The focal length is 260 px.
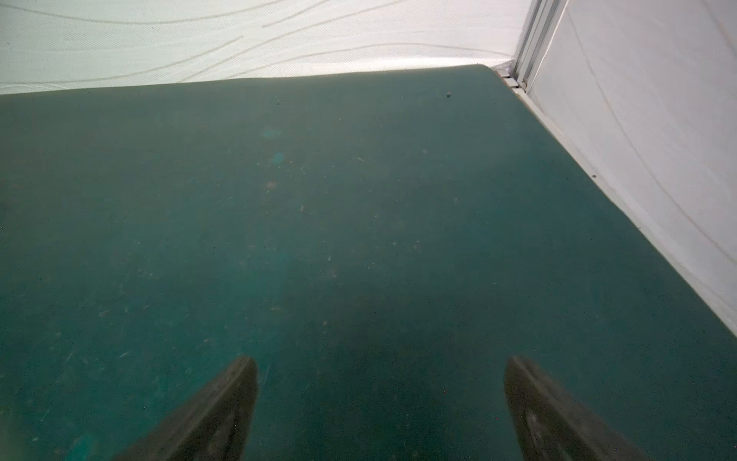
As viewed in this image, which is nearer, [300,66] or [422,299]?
[422,299]

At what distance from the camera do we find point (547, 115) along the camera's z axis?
1.258ft

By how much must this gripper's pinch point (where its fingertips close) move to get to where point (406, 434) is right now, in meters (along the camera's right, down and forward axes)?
(0.016, 0.057, 0.050)

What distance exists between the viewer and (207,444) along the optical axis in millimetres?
72

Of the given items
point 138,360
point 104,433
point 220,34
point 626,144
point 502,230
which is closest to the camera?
point 104,433

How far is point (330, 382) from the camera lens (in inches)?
6.25

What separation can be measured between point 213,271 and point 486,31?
0.449m

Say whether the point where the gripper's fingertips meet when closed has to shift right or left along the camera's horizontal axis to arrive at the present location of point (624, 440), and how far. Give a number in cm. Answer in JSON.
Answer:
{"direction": "right", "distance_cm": 5.3}

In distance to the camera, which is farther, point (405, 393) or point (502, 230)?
point (502, 230)

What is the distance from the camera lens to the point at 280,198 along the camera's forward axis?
0.832ft

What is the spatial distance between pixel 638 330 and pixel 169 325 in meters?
0.329

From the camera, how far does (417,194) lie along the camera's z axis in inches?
10.24

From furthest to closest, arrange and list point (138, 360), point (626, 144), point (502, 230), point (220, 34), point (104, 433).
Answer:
point (220, 34)
point (626, 144)
point (502, 230)
point (138, 360)
point (104, 433)

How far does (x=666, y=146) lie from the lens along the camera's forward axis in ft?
0.810

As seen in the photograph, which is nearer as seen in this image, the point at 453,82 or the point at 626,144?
the point at 626,144

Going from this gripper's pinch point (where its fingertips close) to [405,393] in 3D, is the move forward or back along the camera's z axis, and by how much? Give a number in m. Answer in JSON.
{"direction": "forward", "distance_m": 0.062}

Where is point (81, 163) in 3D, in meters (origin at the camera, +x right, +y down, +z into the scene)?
(-0.313, -0.064, 0.279)

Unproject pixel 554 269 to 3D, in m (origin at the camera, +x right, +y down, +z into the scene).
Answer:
(0.151, 0.032, 0.211)

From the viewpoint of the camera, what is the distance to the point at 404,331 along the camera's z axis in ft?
0.588

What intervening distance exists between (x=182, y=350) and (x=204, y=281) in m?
0.047

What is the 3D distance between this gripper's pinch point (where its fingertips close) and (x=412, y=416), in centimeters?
7.8

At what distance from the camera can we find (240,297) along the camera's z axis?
0.191 metres

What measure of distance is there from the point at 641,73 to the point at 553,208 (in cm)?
16.7

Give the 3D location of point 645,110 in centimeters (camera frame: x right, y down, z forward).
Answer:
(28.2, -11.1, 26.3)

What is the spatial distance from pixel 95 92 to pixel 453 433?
585 millimetres

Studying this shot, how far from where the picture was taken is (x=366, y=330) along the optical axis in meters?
0.179
